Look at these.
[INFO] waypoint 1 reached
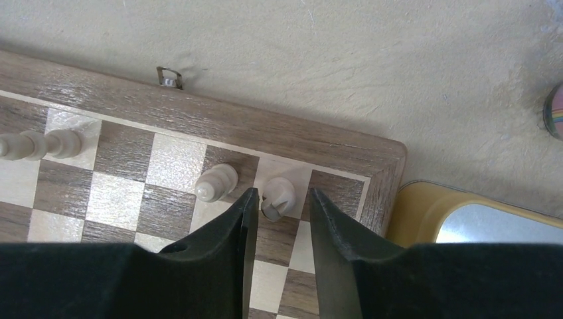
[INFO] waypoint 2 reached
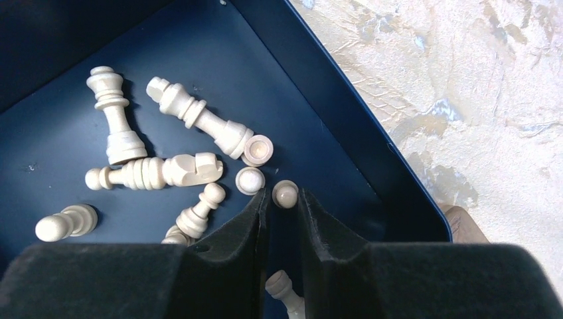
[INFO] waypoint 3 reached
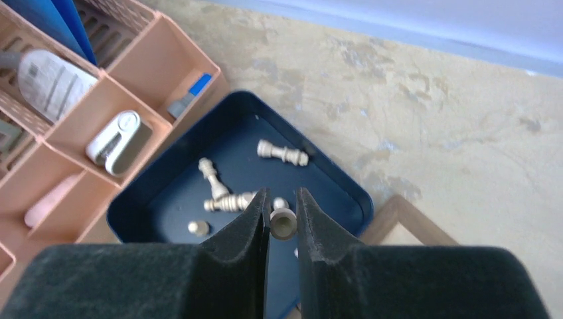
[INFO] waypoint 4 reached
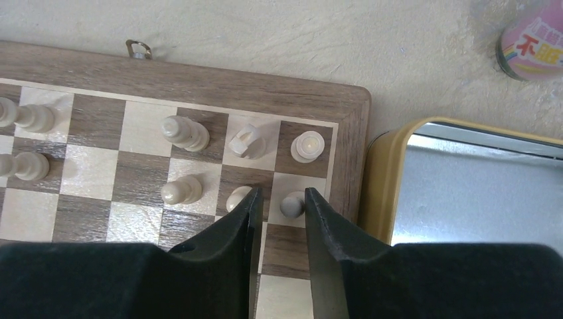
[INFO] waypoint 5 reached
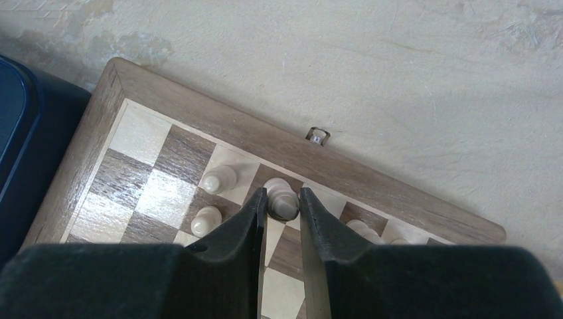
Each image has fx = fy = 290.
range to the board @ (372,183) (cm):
18.9
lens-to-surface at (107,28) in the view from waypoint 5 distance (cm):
20.4
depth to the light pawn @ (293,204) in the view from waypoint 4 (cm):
16.2
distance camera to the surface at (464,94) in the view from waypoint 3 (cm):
33.4
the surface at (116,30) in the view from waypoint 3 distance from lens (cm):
39.1
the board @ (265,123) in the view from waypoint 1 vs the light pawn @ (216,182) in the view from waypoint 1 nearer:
light pawn
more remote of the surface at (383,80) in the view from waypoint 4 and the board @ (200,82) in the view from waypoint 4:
surface at (383,80) in the view from waypoint 4
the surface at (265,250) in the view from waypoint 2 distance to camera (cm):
11.7
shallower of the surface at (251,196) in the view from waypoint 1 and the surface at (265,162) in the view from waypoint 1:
surface at (251,196) in the view from waypoint 1
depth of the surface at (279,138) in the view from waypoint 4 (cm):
16.8
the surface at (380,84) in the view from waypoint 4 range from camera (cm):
19.6
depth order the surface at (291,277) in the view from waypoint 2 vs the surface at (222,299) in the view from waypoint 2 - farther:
surface at (291,277) in the view from waypoint 2
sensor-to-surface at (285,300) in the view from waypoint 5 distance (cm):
18.6
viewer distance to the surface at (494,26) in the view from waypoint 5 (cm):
21.9
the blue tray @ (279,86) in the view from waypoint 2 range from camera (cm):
16.7
